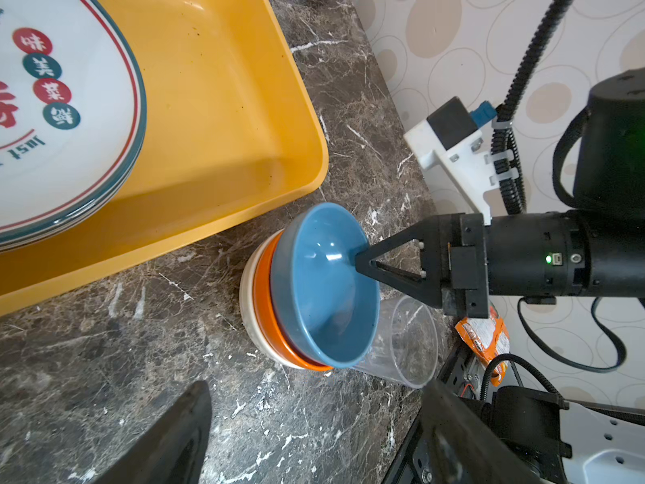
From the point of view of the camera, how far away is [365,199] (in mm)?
421

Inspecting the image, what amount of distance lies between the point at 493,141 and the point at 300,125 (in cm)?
17.7

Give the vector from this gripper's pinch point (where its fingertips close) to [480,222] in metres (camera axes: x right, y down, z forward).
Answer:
(0.103, -0.063, 0.080)

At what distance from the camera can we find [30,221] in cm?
14.6

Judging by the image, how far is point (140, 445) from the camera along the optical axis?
6.5cm

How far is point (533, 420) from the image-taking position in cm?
31.6

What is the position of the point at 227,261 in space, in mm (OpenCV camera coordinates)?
(-93, 17, 261)

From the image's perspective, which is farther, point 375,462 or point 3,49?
point 375,462

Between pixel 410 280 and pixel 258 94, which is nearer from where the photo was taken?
pixel 410 280

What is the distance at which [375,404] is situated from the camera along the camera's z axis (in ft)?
1.132

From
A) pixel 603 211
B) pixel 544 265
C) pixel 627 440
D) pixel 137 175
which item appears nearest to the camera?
pixel 603 211

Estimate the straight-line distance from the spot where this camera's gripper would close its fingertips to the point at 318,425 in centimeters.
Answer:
23.2

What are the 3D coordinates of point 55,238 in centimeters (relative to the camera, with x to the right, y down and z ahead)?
(-18.3, -0.2, 18.2)

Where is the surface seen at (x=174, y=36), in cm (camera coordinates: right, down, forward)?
(-15.0, -19.4, 27.1)

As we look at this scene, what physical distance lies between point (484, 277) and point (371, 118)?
0.383 m

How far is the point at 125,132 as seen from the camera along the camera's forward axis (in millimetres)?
186

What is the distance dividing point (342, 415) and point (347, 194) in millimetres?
265

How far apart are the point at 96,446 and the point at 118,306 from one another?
0.281ft

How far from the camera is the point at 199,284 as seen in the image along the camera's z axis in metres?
0.240

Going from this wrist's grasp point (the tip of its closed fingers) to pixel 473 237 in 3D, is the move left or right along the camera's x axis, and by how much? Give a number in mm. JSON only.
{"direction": "right", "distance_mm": 99}

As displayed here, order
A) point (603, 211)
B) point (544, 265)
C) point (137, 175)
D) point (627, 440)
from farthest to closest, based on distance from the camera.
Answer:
point (627, 440), point (137, 175), point (544, 265), point (603, 211)

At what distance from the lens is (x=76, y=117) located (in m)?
0.182

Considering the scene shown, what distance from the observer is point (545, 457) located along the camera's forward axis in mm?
292

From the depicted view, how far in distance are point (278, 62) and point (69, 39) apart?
166 millimetres

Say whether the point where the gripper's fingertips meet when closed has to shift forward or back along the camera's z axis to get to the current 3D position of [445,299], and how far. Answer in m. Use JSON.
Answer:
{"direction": "forward", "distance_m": 0.097}

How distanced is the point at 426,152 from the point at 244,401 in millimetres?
252
